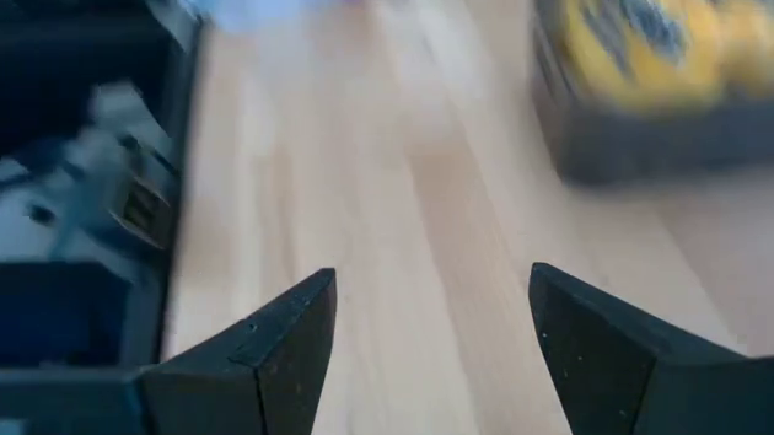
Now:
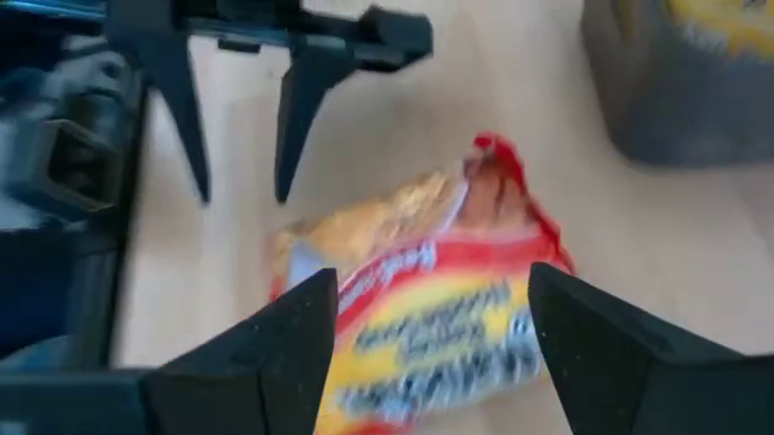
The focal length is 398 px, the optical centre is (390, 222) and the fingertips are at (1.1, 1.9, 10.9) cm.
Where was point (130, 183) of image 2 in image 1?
[173, 228]
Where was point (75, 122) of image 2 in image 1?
[137, 175]
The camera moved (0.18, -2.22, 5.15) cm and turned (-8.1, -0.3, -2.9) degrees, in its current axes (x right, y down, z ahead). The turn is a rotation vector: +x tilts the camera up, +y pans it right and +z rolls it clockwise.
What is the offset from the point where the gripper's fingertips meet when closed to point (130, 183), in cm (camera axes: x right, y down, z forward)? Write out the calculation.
In image 1: (173, 228)
Lens distortion: small
With the camera's turn undone = (173, 228) rotated by (8.1, 0.3, 2.9) degrees = (175, 160)
Parallax in x = 175 - 130 = 45 px
Pixels from centre = 175 - 390 = -215 px
Depth = (focal length * move right - pixels from centre * move ahead) / parallax = (398 * 0.18 - (-215) * 5.15) / 45 = (71.64 - (-1107.25)) / 45 = 1178.89 / 45 = 26.2 cm
Right of the camera ≈ -17.3 cm
Down from the camera ≈ -2.6 cm
From the fingertips = (right, down, depth) - fingertips = (-17.3, -2.6, 26.2) - (1.1, 1.9, 10.9) = (-18.4, -4.5, 15.3) cm
Would closing now pinch that exact spot? no
